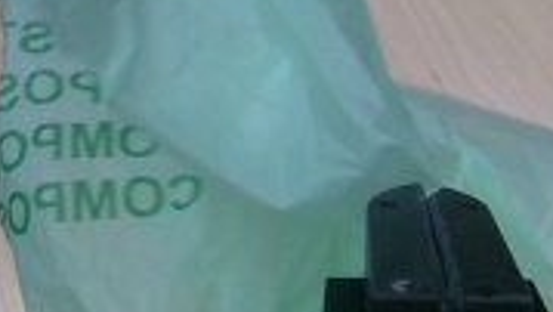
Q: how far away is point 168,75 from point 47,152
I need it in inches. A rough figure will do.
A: My estimate is 1 inch.
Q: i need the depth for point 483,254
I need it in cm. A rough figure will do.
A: Estimated at 8 centimetres.
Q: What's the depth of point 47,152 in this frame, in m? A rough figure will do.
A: 0.13 metres, roughly.
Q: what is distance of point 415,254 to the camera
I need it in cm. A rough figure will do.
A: It's 9 centimetres away.
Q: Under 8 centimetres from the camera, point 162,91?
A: no
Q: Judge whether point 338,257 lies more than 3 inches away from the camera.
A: yes
